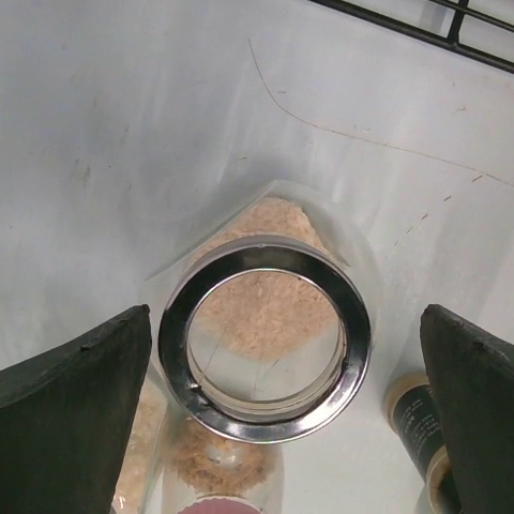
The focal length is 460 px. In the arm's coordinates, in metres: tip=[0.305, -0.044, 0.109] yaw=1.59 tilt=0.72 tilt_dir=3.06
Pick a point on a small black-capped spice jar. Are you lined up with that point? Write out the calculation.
Small black-capped spice jar: at (411, 412)
Spot straight below the gripper: (272, 269)
Offset right in the picture ≈ 0.071 m
Offset up in the picture ≈ -0.074 m
Picture right, in the arm's axes = (cos(yaw), sin(yaw)) = (cos(1.59), sin(1.59)) = (-0.019, 1.000)
Picture up, in the arm's axes = (-sin(yaw), cos(yaw)) = (-1.000, -0.019)
Move = offset right · picture right + offset up · picture up = 0.071 · (-0.019, 1.000) + (-0.074) · (-1.000, -0.019) = (0.073, 0.072) m
New position = tip + move = (0.305, -0.044) + (0.073, 0.072) = (0.378, 0.028) m
Distance to move = √(0.073² + 0.072²) = 0.103 m
Lined up (within 0.02 m)? 0.103 ≥ 0.02, so no
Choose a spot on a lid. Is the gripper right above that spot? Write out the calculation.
Lid: at (266, 329)
Spot straight below the gripper: (272, 269)
Offset right in the picture ≈ -0.005 m
Offset up in the picture ≈ -0.032 m
Picture right, in the arm's axes = (cos(yaw), sin(yaw)) = (cos(1.59), sin(1.59)) = (-0.019, 1.000)
Picture up, in the arm's axes = (-sin(yaw), cos(yaw)) = (-1.000, -0.019)
Move = offset right · picture right + offset up · picture up = -0.005 · (-0.019, 1.000) + (-0.032) · (-1.000, -0.019) = (0.032, -0.004) m
New position = tip + move = (0.305, -0.044) + (0.032, -0.004) = (0.337, -0.048) m
Distance to move = √(0.032² + (-0.004)²) = 0.032 m
Lined up (within 0.02 m)? 0.032 ≥ 0.02, so no
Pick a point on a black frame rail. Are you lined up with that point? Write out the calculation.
Black frame rail: at (446, 42)
Spot straight below the gripper: (272, 269)
Offset right in the picture ≈ 0.089 m
Offset up in the picture ≈ 0.113 m
Picture right, in the arm's axes = (cos(yaw), sin(yaw)) = (cos(1.59), sin(1.59)) = (-0.019, 1.000)
Picture up, in the arm's axes = (-sin(yaw), cos(yaw)) = (-1.000, -0.019)
Move = offset right · picture right + offset up · picture up = 0.089 · (-0.019, 1.000) + 0.113 · (-1.000, -0.019) = (-0.115, 0.087) m
New position = tip + move = (0.305, -0.044) + (-0.115, 0.087) = (0.190, 0.043) m
Distance to move = √((-0.115)² + 0.087²) = 0.144 m
Lined up (within 0.02 m)? 0.144 ≥ 0.02, so no
